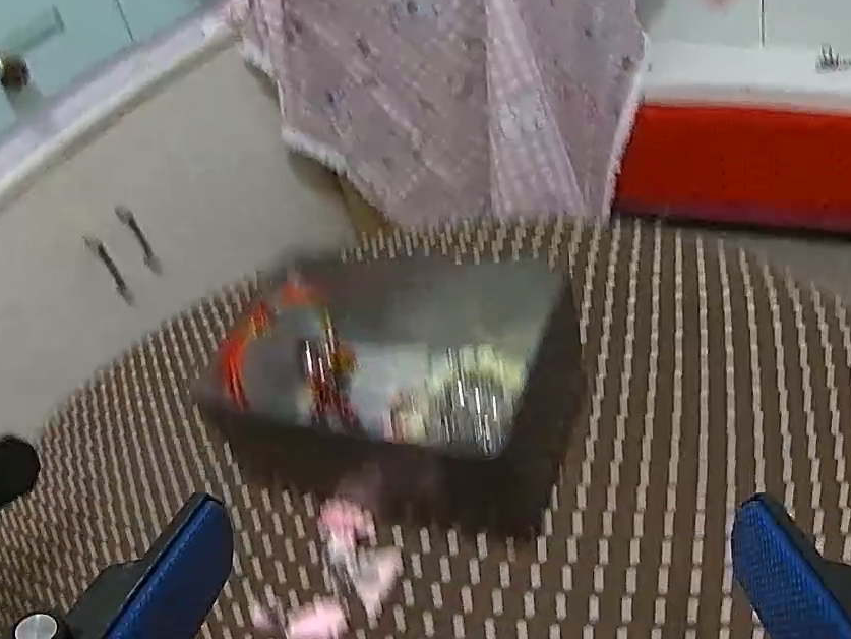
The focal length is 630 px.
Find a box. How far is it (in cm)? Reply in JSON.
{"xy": [422, 390], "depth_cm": 21.0}
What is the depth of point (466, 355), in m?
0.218
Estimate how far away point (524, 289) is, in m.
0.239
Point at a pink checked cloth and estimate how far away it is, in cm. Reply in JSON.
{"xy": [457, 59], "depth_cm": 91.3}
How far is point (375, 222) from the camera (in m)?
1.257
